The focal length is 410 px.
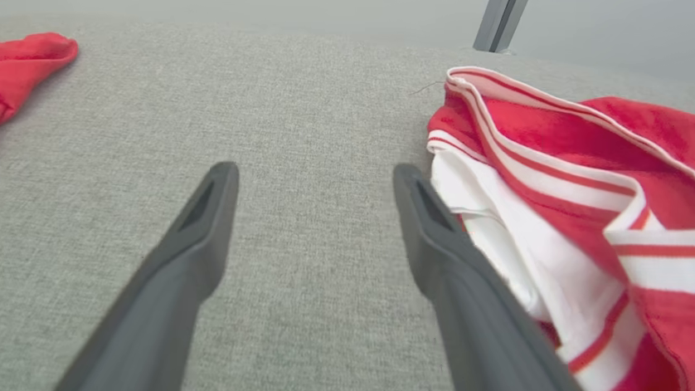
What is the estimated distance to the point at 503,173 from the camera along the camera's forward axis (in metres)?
0.200

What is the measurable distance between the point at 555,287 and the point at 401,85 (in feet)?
0.598

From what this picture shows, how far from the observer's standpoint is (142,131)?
0.229 meters

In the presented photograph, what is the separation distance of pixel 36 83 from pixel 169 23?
147 millimetres

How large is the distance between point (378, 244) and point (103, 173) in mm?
146

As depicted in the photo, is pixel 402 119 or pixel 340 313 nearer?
pixel 340 313

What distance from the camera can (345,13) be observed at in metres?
0.637

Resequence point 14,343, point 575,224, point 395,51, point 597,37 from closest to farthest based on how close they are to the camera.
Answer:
point 14,343 → point 575,224 → point 395,51 → point 597,37

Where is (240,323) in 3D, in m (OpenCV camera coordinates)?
(-0.042, 0.049, 0.162)

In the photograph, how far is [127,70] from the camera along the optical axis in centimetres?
27.9

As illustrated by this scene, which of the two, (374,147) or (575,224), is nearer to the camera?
(575,224)

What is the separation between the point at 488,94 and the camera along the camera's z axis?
230 millimetres

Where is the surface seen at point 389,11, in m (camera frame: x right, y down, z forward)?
(0.068, -0.298, 0.632)

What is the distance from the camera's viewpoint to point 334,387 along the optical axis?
15.2 centimetres

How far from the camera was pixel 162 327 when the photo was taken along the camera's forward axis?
0.217 feet

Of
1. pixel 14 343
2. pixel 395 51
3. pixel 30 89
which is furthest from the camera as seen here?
pixel 395 51

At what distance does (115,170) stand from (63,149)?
38 millimetres

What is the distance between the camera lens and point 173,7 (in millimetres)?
644

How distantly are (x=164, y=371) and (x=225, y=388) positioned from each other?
9.2 centimetres

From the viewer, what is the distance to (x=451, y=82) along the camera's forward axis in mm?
231

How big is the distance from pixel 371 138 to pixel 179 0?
0.571 meters

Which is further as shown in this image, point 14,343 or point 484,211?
point 484,211

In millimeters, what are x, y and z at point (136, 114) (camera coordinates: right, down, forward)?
(-131, -49, 240)
